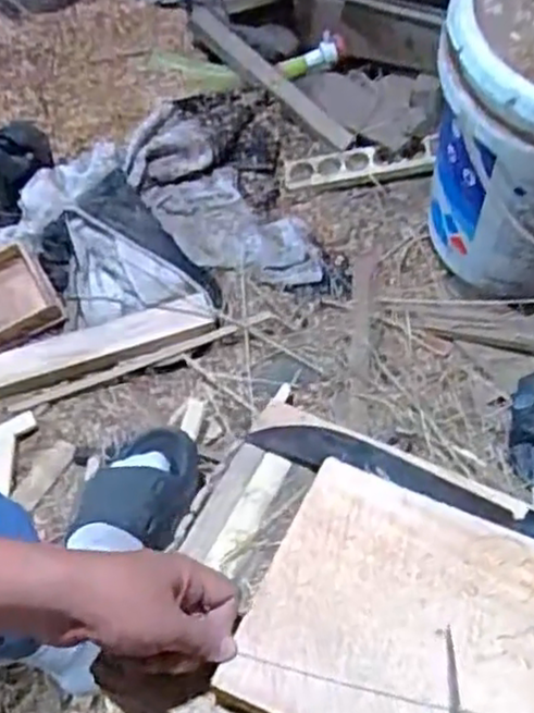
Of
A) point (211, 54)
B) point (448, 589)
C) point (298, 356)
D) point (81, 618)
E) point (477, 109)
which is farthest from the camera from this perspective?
point (211, 54)

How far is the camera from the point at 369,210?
47.67 inches

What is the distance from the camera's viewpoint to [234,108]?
3.975ft

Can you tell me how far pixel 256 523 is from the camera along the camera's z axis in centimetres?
60.4

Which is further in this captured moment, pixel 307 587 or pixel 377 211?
pixel 377 211

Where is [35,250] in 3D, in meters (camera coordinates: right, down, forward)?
(-0.301, -0.134, 1.073)

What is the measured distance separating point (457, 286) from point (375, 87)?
0.434 metres

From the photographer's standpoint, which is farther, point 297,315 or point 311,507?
point 297,315

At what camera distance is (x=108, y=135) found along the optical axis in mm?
1243

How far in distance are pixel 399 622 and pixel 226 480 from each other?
191 mm

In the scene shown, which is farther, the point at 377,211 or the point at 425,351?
the point at 377,211

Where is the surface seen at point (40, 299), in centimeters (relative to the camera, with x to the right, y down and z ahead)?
(-28.9, -6.9, 104.5)

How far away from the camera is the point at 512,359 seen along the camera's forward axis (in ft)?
3.213

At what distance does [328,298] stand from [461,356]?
0.203m

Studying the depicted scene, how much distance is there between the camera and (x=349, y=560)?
1.774 feet

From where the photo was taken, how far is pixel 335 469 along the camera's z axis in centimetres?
58.6

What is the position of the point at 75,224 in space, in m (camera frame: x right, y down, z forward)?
(-0.245, -0.166, 1.057)

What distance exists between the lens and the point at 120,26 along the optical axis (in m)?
1.430

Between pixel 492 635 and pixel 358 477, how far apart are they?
15.2cm

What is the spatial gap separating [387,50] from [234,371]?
67.4cm

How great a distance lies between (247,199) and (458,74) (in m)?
0.409

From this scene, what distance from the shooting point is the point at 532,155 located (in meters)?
0.823

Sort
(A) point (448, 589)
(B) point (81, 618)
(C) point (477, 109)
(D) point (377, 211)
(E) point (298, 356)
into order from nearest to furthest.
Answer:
(B) point (81, 618) < (A) point (448, 589) < (C) point (477, 109) < (E) point (298, 356) < (D) point (377, 211)
